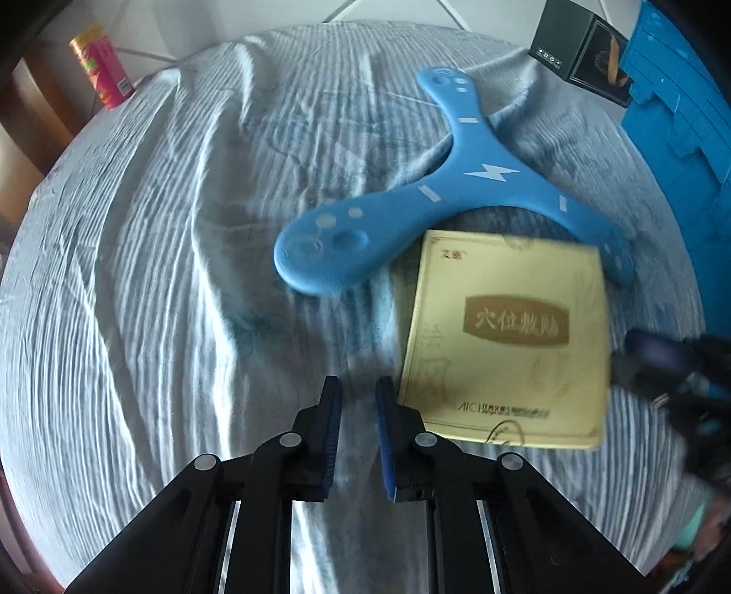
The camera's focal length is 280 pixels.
Query: I need to know which of point (423, 305) and point (440, 212) is farther from the camera.
Result: Point (440, 212).
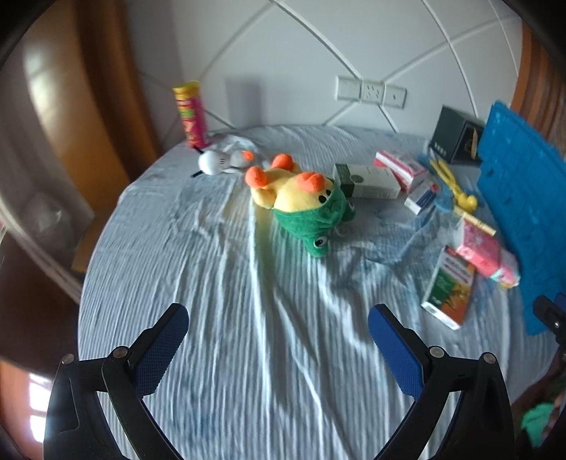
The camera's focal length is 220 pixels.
Query: I need to know which of point (162, 222) and point (298, 407) is farther from the camera.
Result: Point (162, 222).
